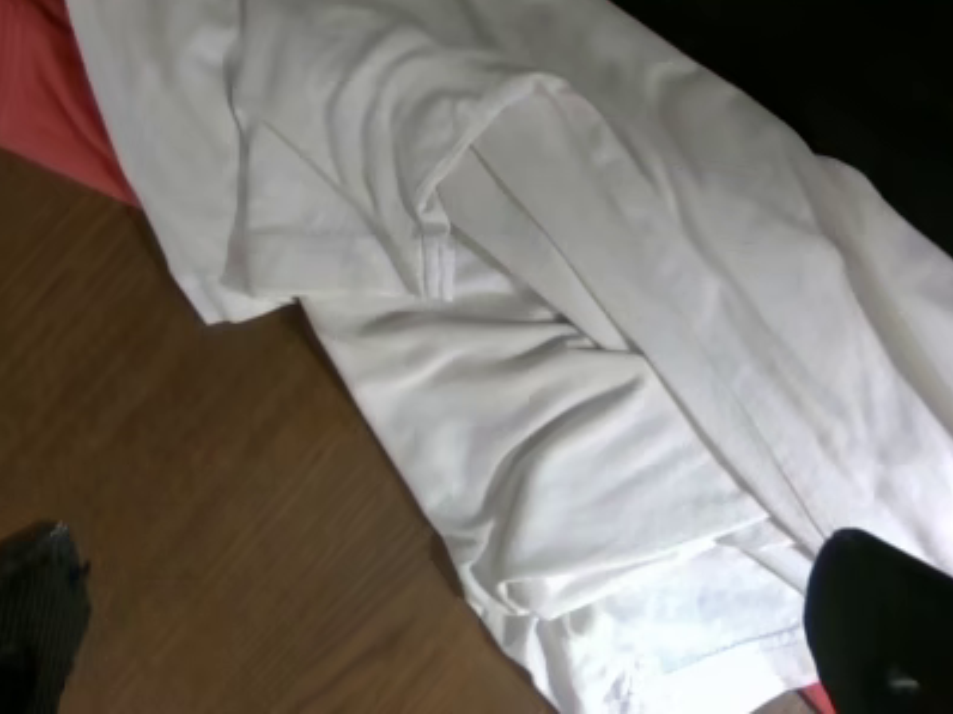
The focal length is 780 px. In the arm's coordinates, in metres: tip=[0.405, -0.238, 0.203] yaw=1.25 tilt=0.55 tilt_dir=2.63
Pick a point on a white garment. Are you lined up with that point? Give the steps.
White garment: at (683, 370)
Where the gripper would land: (385, 432)
Gap right in the image ≈ 0.105 m
Gap up in the image ≈ 0.023 m
Image right, in the arm's axes = (cos(yaw), sin(yaw)) = (cos(1.25), sin(1.25)) = (0.315, 0.949)
Image up, in the arm's axes = (-sin(yaw), cos(yaw)) = (-0.949, 0.315)
Move = gap right * image right + gap up * image up = 0.105 * (0.315, 0.949) + 0.023 * (-0.949, 0.315) = (0.011, 0.107) m
Target = tip + move = (0.405, -0.238) + (0.011, 0.107) = (0.416, -0.131) m
Length of the move = sqrt(0.011^2 + 0.107^2) = 0.108 m
Lined up (within 0.02 m)? 0.108 >= 0.02, so no
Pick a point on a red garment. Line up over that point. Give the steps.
Red garment: at (17, 101)
Where the gripper would land: (385, 432)
Gap right in the image ≈ -0.138 m
Gap up in the image ≈ 0.122 m
Image right, in the arm's axes = (cos(yaw), sin(yaw)) = (cos(1.25), sin(1.25)) = (0.315, 0.949)
Image up, in the arm's axes = (-sin(yaw), cos(yaw)) = (-0.949, 0.315)
Move = gap right * image right + gap up * image up = -0.138 * (0.315, 0.949) + 0.122 * (-0.949, 0.315) = (-0.159, -0.093) m
Target = tip + move = (0.405, -0.238) + (-0.159, -0.093) = (0.246, -0.331) m
Length of the move = sqrt((-0.159)^2 + (-0.093)^2) = 0.184 m
Already lined up (within 0.02 m)? 0.184 >= 0.02, so no
